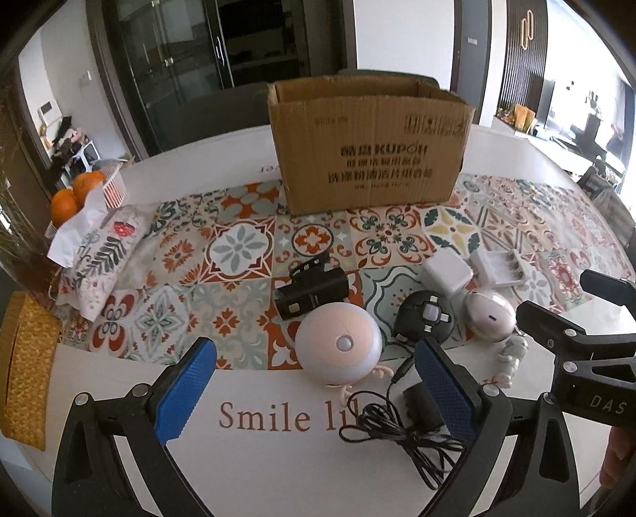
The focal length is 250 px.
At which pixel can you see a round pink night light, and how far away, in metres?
(338, 344), 0.177 metres

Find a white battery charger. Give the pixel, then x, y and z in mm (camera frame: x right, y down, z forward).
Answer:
(501, 269), at (226, -2, 234)

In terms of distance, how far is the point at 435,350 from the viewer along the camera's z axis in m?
0.091

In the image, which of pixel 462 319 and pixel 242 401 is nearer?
pixel 242 401

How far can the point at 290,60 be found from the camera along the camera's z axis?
1943 mm

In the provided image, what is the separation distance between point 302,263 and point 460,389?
19.7 cm

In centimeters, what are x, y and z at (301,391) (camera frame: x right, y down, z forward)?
(-1.2, 10.1, 18.7)

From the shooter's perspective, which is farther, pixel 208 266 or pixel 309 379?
pixel 208 266

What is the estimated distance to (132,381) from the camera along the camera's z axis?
0.192 meters

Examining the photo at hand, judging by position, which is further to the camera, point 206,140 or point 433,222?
point 206,140

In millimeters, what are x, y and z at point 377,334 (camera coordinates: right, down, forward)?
(49, 51, 185)

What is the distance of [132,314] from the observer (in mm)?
244

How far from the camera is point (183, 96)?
43.24 inches

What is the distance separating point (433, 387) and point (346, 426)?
0.112 m

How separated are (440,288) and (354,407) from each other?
0.432ft

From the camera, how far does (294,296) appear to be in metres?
0.213

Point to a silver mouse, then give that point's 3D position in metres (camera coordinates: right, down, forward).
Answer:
[491, 314], at (0.160, 0.040, 0.178)

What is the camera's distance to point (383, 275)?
0.813 ft

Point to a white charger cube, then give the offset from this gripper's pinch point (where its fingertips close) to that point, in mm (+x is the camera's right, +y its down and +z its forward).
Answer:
(447, 273), offset (126, -32, 79)

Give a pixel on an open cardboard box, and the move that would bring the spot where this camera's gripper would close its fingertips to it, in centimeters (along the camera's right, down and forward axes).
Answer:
[370, 147], offset (5.9, -16.6, 10.3)

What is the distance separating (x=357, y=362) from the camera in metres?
0.171

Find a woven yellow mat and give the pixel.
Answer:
[28,370]
